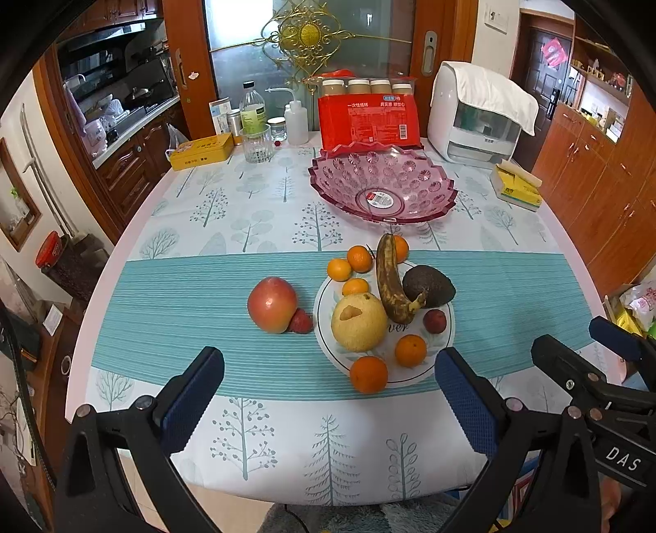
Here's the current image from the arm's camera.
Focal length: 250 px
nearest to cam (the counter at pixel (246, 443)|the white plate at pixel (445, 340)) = The counter
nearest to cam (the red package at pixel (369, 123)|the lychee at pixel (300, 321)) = The lychee
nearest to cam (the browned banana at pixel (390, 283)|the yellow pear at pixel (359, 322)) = The yellow pear
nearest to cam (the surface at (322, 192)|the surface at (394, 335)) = The surface at (394, 335)
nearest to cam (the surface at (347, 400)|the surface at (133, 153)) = The surface at (347, 400)
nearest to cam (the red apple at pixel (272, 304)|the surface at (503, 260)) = The red apple at pixel (272, 304)
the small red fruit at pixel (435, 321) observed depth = 31 cm
